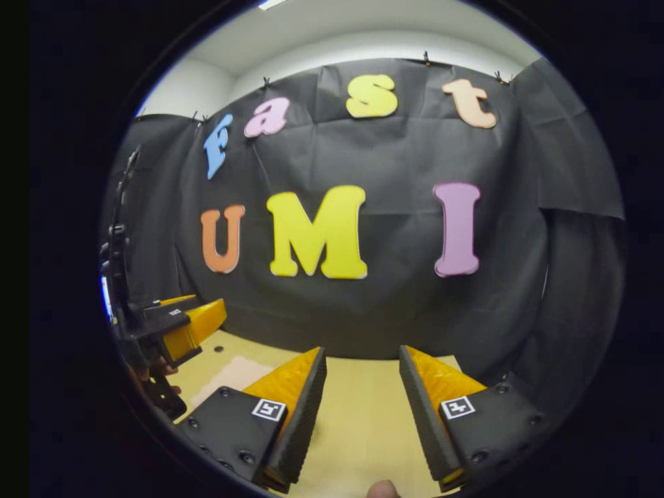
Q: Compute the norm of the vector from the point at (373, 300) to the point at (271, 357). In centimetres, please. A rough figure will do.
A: About 53 cm apart.
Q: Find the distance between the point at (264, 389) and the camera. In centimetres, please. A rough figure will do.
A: Roughly 9 cm.
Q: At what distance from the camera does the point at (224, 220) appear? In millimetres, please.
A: It's roughly 900 mm from the lens.
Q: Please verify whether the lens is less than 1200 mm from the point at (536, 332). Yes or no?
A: yes
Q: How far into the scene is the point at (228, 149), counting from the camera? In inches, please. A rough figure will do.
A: That's 36 in.
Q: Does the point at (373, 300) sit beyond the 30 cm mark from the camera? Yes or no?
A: yes
